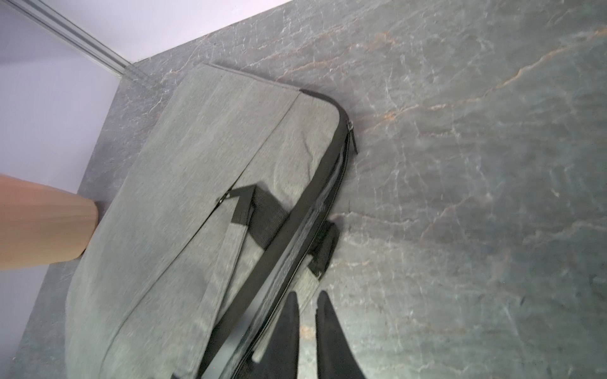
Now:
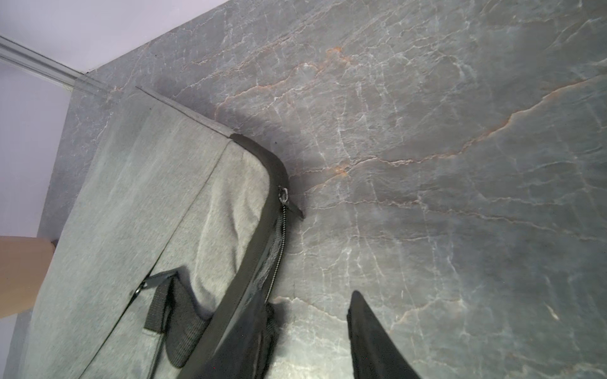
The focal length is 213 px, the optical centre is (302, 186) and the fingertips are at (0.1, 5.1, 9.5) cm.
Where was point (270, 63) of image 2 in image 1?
[326, 45]
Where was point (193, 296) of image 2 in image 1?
[275, 198]
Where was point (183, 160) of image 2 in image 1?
[258, 107]
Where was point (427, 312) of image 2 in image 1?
[462, 206]
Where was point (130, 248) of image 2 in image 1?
[214, 169]
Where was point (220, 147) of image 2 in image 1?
[292, 96]
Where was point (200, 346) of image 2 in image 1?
[282, 232]
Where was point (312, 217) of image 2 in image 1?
[365, 151]
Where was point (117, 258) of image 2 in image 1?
[202, 177]
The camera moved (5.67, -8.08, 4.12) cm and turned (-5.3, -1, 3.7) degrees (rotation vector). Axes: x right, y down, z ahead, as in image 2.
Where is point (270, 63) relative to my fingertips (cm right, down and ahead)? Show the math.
In image 1: (326, 45)
Lens distortion: small
Corrected for the turn = (326, 45) rotated by (5.3, 1, -3.7) degrees = (321, 13)
Disparity in x = 321 - 270 = 51 px
Pixels from centre = 321 - 302 = 19 px
Depth = (focal length × move right - pixels from centre × move ahead) / disparity = (213 × 5.67 - 19 × 4.12) / 51 = (1207.71 - 78.28) / 51 = 1129.43 / 51 = 22.1 cm
Right of the camera ≈ -3.3 cm
Down from the camera ≈ -11.9 cm
Offset = (right, down, depth) - fingertips = (-3.3, -11.9, 22.1) - (0.1, 5.1, 9.5) = (-3.4, -17.0, 12.6) cm
Between the fingers? no
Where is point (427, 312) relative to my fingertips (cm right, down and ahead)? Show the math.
In image 1: (462, 206)
Lens distortion: small
Corrected for the turn = (462, 206) rotated by (5.3, 1, -3.7) degrees = (468, 176)
Disparity in y = 176 - 312 = -136 px
Pixels from centre = 176 - 186 = -10 px
Depth = (focal length × move down - pixels from centre × move ahead) / disparity = (213 × (-8.08) - (-10) × 4.12) / (-136) = (-1721.04 - (-41.2)) / (-136) = -1679.84 / (-136) = 12.4 cm
Right of the camera ≈ 7.3 cm
Down from the camera ≈ 6.9 cm
Offset = (right, down, depth) - fingertips = (7.3, 6.9, 12.4) - (0.1, 5.1, 9.5) = (7.2, 1.8, 2.9) cm
Between the fingers? no
